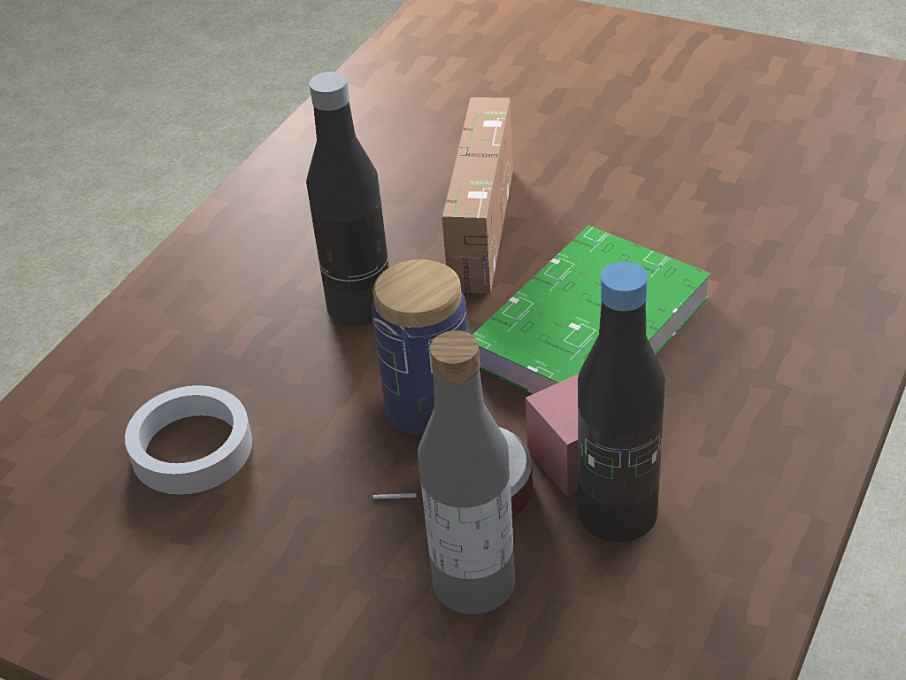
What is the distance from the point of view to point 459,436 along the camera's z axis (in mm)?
874

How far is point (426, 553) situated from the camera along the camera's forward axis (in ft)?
3.357

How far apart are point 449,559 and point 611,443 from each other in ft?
0.451

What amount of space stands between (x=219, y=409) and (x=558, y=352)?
11.14 inches

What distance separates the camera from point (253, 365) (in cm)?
118.8

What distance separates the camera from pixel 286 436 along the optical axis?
112.2 centimetres

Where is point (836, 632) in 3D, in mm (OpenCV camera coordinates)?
(505, 385, 1812)

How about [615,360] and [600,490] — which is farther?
[600,490]

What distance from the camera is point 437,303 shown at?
1.030m

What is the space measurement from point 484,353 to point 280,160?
0.385 metres

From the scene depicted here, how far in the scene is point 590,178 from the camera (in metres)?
1.359

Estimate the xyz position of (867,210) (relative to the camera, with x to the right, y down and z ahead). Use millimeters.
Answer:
(390, -122, 1294)

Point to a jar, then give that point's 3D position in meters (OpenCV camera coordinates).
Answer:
(409, 333), at (-0.033, -0.005, 1.034)

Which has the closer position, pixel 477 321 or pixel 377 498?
pixel 377 498

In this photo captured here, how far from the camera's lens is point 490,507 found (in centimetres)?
91.0

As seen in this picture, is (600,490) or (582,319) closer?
(600,490)

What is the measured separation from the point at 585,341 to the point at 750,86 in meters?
0.467

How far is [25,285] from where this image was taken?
8.076ft
